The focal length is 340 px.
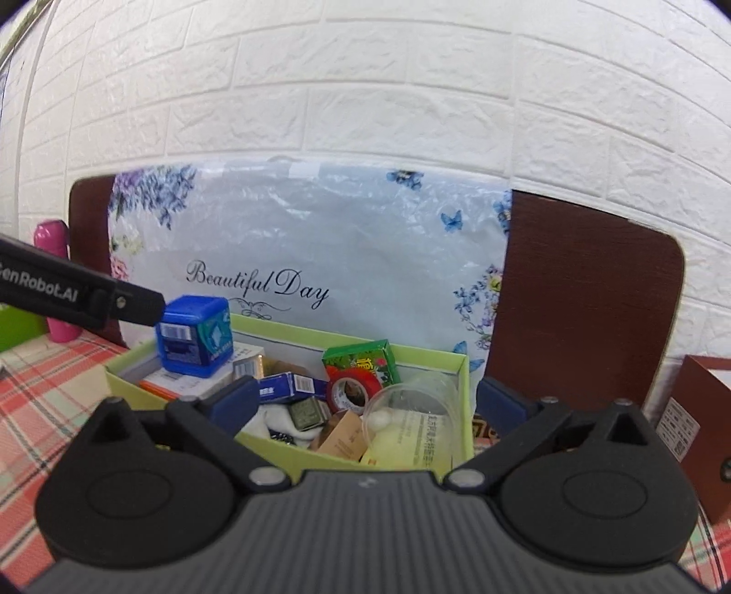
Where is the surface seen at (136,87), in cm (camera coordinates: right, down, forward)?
(-33.1, -30.1, 33.6)

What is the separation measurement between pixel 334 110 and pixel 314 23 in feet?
0.378

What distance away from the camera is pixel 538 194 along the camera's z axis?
0.262m

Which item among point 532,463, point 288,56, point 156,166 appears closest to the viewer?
point 532,463

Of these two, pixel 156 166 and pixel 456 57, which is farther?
pixel 156 166

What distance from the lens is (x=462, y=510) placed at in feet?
0.155

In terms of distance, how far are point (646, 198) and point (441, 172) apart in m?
0.223

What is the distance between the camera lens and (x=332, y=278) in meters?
0.315

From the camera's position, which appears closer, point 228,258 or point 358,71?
point 358,71

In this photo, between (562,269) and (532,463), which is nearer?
(532,463)

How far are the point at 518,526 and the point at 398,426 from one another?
0.783ft

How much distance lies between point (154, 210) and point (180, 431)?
367 mm

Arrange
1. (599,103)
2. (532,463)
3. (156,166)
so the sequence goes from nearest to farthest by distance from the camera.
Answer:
(532,463)
(599,103)
(156,166)

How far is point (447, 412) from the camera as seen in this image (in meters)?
0.293

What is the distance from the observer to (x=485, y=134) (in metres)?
0.276

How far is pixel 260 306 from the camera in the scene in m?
0.341

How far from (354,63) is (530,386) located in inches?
14.41

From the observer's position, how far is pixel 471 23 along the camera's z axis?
0.802 ft

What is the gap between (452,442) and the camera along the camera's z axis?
0.234 metres

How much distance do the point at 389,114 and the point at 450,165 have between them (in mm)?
76

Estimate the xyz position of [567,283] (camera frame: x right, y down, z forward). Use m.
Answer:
(0.183, -0.011, 0.271)

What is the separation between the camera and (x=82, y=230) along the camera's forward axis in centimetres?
39.6

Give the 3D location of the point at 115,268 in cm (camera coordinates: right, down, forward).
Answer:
(-34.9, -3.8, 37.8)
